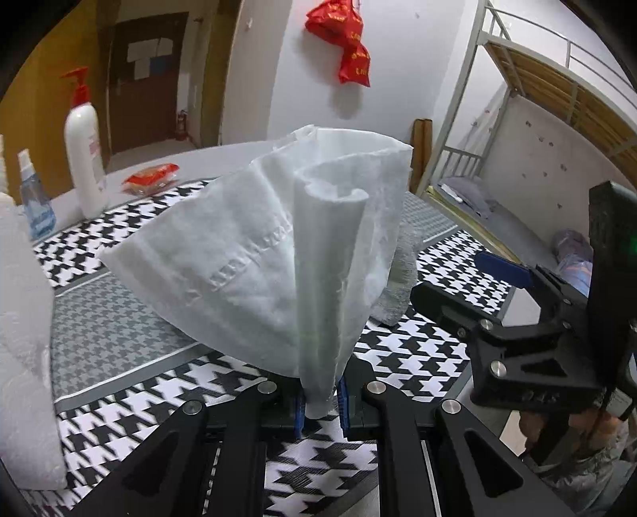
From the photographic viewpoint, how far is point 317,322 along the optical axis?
6.1 cm

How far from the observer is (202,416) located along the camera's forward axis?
0.196 ft

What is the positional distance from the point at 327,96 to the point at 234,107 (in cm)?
69.4

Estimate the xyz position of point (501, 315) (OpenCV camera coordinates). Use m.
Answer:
(0.215, 0.046, 0.229)

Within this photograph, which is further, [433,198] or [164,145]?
[164,145]

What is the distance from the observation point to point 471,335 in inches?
4.07

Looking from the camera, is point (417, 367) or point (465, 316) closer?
point (465, 316)

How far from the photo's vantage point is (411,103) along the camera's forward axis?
60.31 inches

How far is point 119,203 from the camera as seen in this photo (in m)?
0.245

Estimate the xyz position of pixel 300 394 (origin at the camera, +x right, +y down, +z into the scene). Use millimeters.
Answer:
(-7, 41, 78)

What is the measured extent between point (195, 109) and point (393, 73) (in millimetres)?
2230

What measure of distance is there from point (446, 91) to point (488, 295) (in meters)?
2.355

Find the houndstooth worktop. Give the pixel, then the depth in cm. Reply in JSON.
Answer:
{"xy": [418, 350], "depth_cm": 18.1}

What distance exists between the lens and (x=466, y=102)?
1.455m

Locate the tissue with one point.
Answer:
(279, 255)

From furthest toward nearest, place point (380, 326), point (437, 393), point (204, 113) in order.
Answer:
point (204, 113) > point (380, 326) > point (437, 393)

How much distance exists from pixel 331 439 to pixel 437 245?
0.271 m

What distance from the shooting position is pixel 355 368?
9.1 centimetres

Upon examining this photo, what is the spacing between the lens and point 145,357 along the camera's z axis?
13.2 cm
